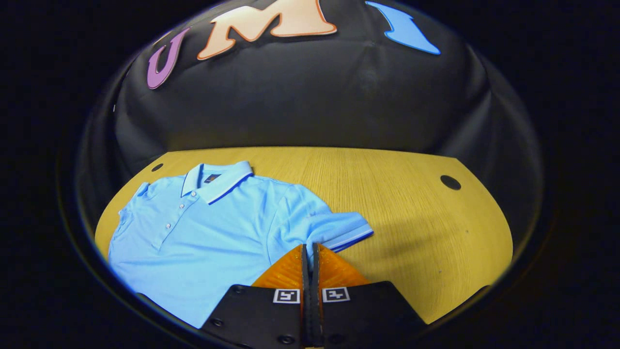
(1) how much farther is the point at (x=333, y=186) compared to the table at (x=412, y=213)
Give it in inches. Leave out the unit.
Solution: 2.6
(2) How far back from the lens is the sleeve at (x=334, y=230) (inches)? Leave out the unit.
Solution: 6.3
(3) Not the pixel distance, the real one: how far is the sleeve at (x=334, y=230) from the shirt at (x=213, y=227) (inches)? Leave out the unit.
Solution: 6.5
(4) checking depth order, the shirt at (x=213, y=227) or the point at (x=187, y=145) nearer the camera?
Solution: shirt at (x=213, y=227)
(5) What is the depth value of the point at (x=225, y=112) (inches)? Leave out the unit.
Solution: 13.3
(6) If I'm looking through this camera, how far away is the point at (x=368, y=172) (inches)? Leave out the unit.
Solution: 10.8
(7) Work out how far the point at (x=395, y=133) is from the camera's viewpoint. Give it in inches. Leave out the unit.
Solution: 13.5
